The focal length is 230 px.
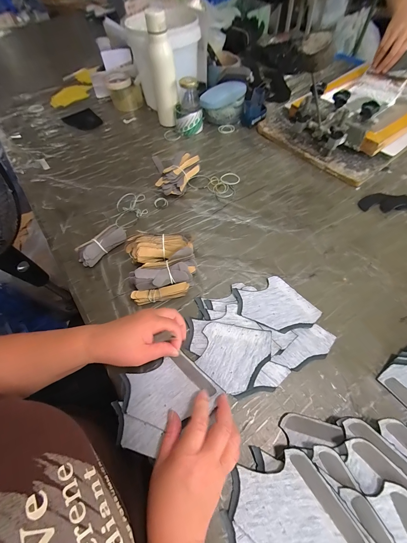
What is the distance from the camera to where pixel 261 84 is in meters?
0.784

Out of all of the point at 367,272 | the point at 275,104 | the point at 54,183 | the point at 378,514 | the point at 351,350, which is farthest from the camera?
the point at 275,104

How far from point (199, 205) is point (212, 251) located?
135 mm

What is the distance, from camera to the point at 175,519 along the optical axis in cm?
22.8

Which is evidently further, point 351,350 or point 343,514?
point 351,350

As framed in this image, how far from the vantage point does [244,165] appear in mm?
614

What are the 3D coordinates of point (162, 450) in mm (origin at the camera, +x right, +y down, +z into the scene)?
(-48, 212, 274)

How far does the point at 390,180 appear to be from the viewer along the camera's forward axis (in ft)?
1.813

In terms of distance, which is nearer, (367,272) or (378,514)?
(378,514)

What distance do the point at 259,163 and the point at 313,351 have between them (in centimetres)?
48.5

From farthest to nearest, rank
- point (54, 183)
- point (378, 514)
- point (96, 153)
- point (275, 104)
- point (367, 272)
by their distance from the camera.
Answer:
point (275, 104)
point (96, 153)
point (54, 183)
point (367, 272)
point (378, 514)

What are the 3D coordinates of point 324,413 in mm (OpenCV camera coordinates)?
(166, 195, 317)

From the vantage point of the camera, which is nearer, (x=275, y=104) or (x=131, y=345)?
(x=131, y=345)

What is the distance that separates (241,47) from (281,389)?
53.55 inches

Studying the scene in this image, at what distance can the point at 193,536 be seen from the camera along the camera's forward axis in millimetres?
232

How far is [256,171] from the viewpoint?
598mm

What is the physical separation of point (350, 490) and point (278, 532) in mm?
89

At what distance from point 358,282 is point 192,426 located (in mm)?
368

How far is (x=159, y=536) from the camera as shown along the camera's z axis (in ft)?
0.739

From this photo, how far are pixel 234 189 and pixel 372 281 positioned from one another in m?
0.349

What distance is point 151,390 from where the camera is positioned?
330mm

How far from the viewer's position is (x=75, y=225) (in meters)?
0.508

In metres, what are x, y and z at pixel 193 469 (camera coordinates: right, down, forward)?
(-0.010, 0.203, 0.237)
